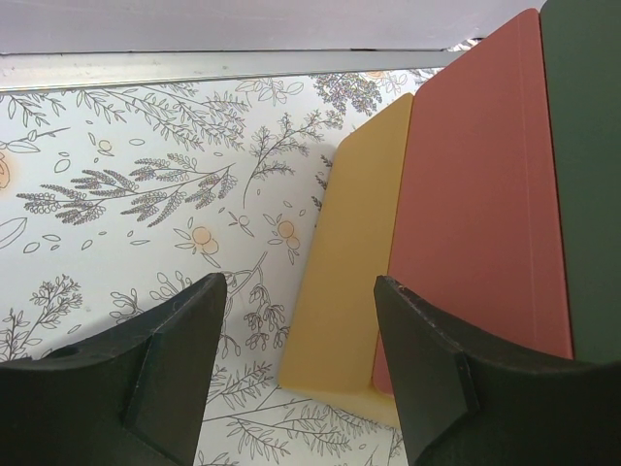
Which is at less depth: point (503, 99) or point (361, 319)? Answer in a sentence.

Of point (503, 99) and point (361, 319), the shallower in depth is point (503, 99).

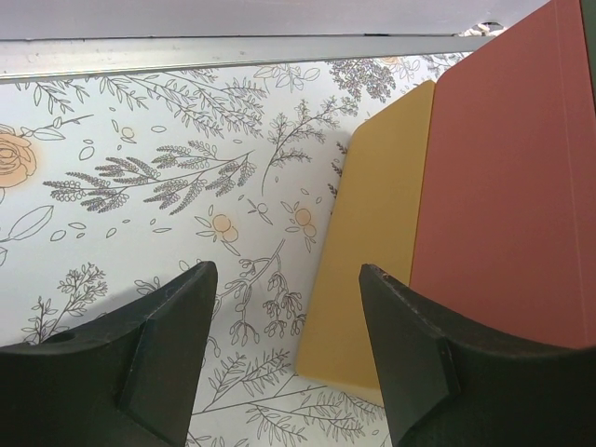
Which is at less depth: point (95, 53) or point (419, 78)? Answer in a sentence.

Of point (95, 53) and point (419, 78), the shallower in depth is point (95, 53).

